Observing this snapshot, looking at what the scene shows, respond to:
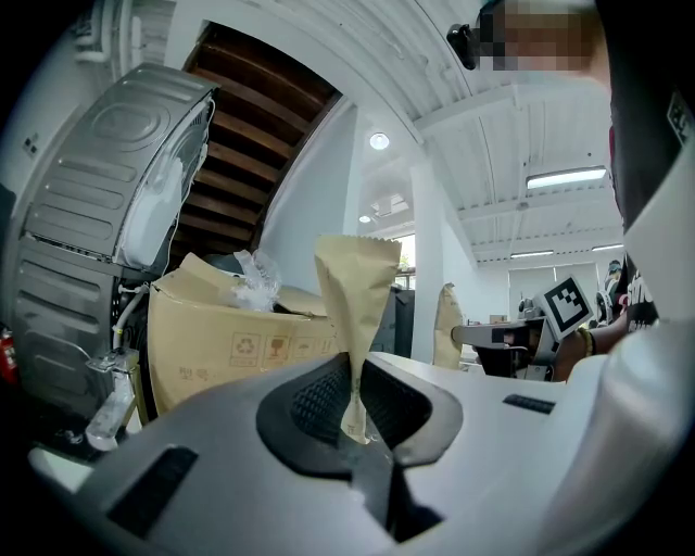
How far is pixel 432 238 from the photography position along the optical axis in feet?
4.202

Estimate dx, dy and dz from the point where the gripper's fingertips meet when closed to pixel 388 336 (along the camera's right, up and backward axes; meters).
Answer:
(0.274, -0.383, -1.015)

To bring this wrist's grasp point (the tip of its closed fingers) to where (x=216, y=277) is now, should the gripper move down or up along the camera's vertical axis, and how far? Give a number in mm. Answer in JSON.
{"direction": "up", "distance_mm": 46}

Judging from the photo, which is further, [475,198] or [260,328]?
[475,198]

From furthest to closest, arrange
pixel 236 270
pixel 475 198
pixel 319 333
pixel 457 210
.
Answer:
pixel 457 210, pixel 475 198, pixel 236 270, pixel 319 333

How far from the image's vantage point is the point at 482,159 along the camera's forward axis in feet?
4.641

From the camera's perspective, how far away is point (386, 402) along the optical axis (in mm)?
78

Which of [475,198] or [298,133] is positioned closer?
[298,133]

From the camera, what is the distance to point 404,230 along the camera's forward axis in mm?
3998

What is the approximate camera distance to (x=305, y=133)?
3.728 feet

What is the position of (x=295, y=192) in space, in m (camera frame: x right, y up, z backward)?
(-0.483, 0.756, -1.361)

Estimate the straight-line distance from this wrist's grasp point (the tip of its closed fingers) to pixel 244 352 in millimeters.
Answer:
266

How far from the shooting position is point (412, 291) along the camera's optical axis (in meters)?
1.538

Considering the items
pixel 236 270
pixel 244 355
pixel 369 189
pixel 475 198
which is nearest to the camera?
pixel 244 355

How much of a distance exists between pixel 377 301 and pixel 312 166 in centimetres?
151.1

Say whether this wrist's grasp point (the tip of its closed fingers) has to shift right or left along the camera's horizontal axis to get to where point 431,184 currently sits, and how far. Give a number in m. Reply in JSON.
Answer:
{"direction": "right", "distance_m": 0.783}

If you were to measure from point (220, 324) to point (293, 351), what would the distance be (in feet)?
0.508

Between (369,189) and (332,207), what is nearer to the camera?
(332,207)

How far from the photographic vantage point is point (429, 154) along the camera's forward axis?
141.0 cm

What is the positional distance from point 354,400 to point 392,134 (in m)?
1.794

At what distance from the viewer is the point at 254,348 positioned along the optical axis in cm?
27.0

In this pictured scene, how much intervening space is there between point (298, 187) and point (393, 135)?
100.5 cm

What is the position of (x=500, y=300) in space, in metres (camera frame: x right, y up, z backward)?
(4.933, -0.806, -4.216)

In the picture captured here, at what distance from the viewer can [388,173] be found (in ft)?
10.000

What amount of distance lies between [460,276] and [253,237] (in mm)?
5871

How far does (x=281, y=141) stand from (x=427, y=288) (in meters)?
1.817

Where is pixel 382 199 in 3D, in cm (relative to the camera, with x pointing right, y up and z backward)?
(79.4, 180.7, -362.2)
